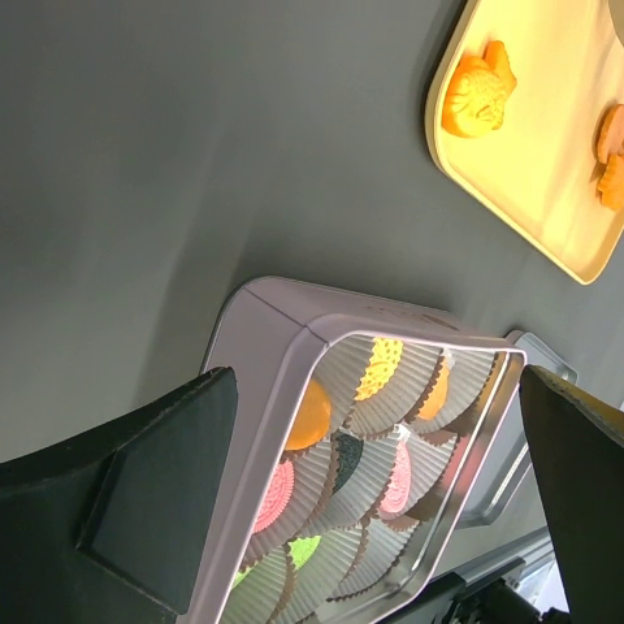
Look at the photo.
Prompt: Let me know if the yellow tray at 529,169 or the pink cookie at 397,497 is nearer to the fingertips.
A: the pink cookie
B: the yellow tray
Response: A

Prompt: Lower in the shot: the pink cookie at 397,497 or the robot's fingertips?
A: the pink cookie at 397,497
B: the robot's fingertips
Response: A

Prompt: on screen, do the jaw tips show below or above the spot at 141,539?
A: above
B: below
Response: A

